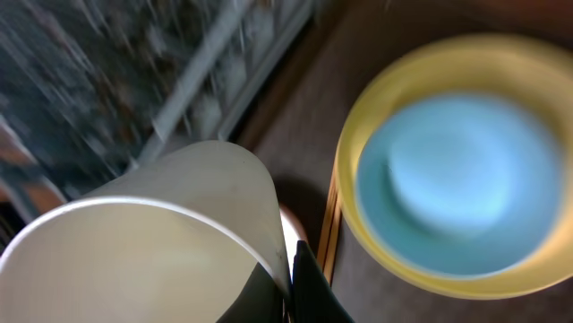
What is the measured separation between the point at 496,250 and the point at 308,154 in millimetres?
164

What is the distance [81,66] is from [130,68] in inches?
3.39

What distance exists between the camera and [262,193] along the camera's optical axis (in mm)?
114

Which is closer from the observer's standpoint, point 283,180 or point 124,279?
point 124,279

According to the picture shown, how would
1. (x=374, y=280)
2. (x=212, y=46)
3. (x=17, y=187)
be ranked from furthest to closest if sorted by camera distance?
(x=17, y=187) > (x=374, y=280) > (x=212, y=46)

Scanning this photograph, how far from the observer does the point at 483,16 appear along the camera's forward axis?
0.22m

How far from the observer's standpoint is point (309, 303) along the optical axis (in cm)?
6.5

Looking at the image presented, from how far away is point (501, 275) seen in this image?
21.0 centimetres

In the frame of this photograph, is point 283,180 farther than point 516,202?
Yes

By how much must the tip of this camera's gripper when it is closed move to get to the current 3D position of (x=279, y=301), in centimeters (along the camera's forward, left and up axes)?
(-2.4, 0.1, 0.1)

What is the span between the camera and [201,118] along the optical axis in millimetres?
239

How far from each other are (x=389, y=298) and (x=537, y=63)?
21.1 centimetres

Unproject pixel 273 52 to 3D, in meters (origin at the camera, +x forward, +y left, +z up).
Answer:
(0.247, 0.009, 0.092)

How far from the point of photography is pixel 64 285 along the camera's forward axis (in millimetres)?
96

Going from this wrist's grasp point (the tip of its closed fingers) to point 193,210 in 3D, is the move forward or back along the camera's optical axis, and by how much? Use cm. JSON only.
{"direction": "back", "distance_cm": 2.2}

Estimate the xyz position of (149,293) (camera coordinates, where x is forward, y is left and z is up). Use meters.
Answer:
(0.119, 0.055, -0.055)

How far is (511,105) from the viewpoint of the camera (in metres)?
0.22

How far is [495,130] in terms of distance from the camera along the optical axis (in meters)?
0.22

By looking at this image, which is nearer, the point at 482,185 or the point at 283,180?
the point at 482,185

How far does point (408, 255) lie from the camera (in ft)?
0.68

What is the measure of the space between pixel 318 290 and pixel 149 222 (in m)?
0.09

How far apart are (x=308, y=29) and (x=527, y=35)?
0.17 m

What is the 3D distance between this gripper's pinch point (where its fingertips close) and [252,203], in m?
0.02

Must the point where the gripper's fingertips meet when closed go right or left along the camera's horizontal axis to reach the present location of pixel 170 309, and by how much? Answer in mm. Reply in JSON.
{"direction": "left", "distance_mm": 47}

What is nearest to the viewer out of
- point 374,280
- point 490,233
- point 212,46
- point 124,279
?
point 124,279

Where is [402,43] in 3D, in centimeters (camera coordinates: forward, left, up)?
(24.5, -10.1, 9.9)

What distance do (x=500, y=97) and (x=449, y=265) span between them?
13.3cm
